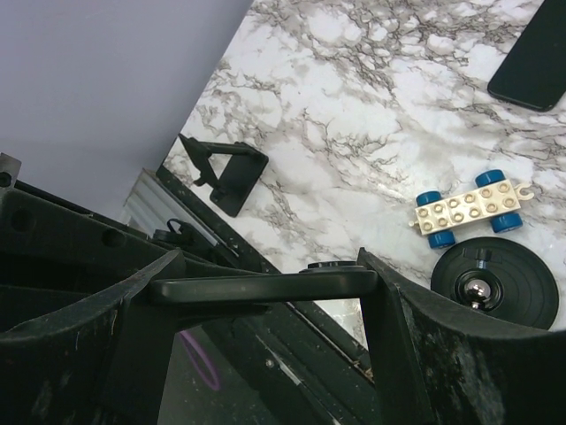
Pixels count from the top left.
[request] How far is the small stand @ (242, 172) from where the fingertips are? Answer in a sentence.
[reply] The distance from the fingertips to the small stand @ (242, 172) is 17.0 in.
[request] How much do the fingers need to go left or right to get in line with the black phone? Answer in a sentence.
[reply] The left-right offset of the black phone with respect to the end effector is 10.6 in to the right.
